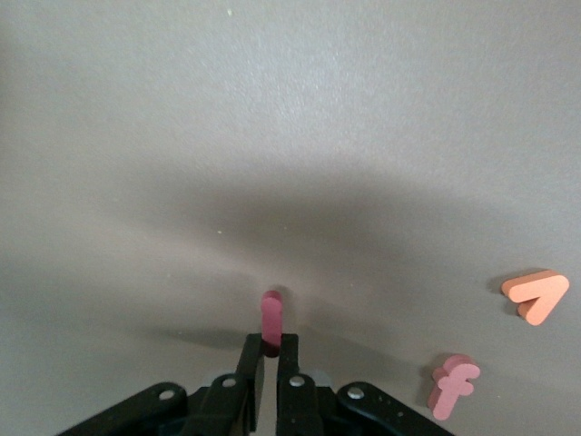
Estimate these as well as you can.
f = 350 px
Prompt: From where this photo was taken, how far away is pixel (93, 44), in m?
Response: Maybe 0.146 m.

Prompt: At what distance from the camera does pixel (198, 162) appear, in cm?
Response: The depth is 15.5 cm.

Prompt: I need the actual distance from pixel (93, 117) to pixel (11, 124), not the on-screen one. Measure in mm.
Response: Approximately 38 mm.

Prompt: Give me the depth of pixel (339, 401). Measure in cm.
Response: Roughly 10.8 cm from the viewpoint.

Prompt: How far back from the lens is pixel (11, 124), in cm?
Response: The camera is 15.5 cm from pixel (11, 124).

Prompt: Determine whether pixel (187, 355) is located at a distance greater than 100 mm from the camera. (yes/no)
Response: Yes.

